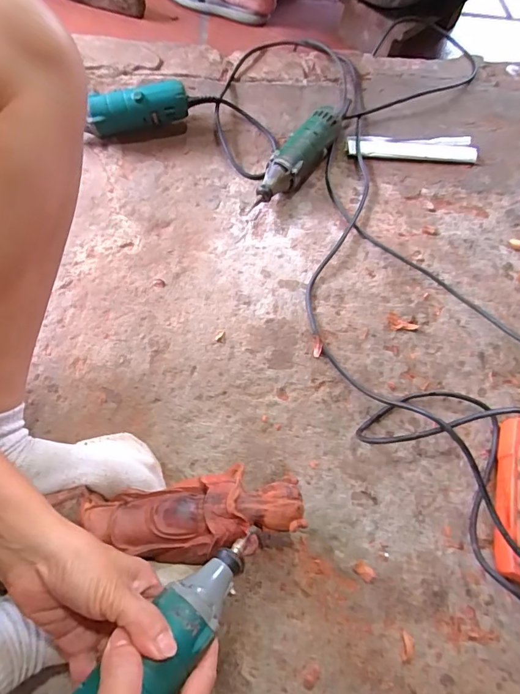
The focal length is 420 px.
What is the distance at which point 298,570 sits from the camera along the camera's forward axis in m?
0.42

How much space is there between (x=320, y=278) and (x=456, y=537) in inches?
13.56

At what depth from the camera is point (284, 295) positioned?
0.56 meters

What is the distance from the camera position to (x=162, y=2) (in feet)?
3.12

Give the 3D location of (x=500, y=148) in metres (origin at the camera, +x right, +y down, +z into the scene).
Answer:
(0.391, -0.322, 0.681)

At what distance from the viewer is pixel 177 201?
2.038 feet

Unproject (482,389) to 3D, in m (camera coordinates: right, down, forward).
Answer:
(0.274, 0.052, 0.515)

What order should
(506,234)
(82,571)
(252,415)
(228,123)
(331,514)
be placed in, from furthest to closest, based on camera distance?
(228,123) → (506,234) → (252,415) → (331,514) → (82,571)

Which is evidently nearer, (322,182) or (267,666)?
(267,666)

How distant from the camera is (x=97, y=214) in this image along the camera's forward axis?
60.1 cm

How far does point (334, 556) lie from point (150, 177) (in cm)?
56.7

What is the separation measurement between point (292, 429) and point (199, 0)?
3.256 ft

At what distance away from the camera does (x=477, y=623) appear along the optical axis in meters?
0.40

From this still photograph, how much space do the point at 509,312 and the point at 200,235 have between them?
1.428 feet

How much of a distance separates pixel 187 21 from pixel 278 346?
858mm

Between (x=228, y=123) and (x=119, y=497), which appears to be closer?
(x=119, y=497)

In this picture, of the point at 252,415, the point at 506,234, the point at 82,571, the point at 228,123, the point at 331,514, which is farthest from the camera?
the point at 228,123

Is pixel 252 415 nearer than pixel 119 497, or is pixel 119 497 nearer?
pixel 119 497

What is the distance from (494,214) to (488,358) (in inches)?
9.80

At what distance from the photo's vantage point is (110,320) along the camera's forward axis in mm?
535

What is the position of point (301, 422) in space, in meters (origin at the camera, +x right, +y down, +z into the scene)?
(0.048, 0.088, 0.489)

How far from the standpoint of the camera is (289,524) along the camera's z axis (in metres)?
0.38

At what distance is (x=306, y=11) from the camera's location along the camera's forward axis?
0.96 m
